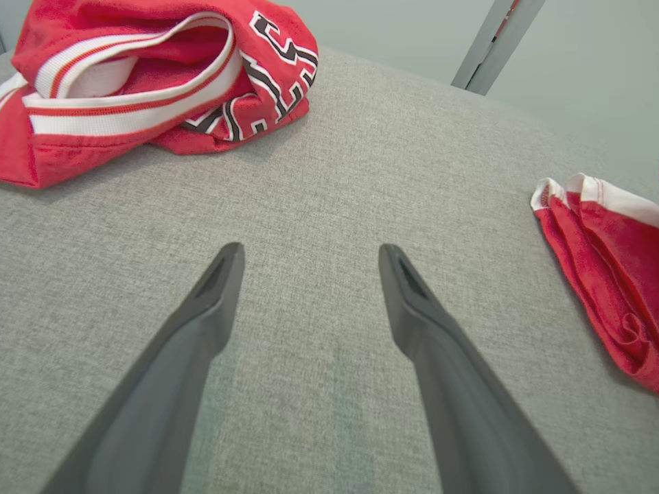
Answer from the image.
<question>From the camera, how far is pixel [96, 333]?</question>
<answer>0.123 meters</answer>
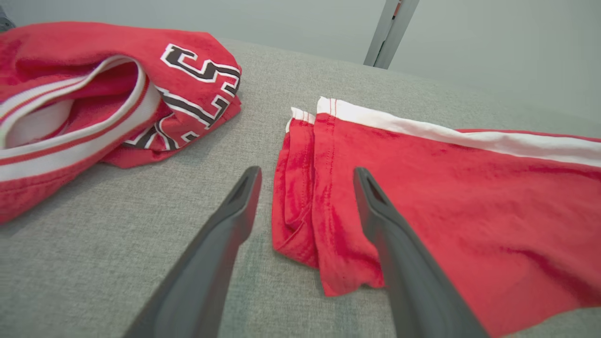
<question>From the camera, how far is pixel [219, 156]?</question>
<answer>0.175 meters</answer>
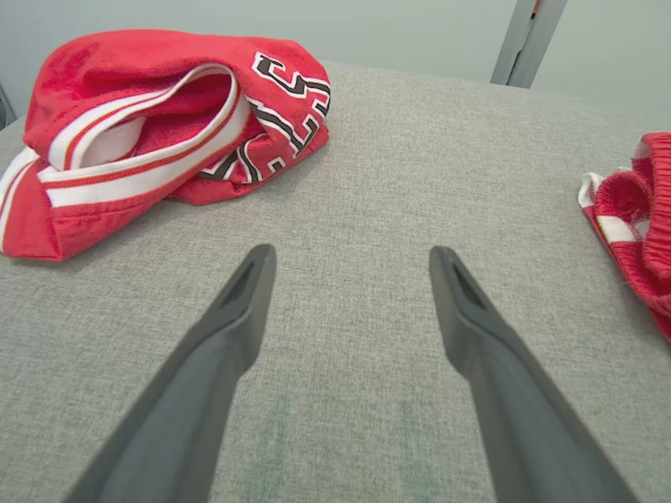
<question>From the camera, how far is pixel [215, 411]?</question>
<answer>0.073 meters</answer>
